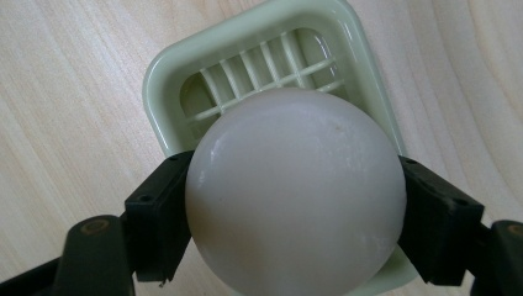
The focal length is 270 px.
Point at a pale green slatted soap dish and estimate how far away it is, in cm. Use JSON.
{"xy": [291, 45], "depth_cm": 10.3}
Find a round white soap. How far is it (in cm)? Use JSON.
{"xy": [296, 199], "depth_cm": 7.1}
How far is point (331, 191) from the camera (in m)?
0.071
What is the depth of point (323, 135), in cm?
7.0
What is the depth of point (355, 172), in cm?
7.1
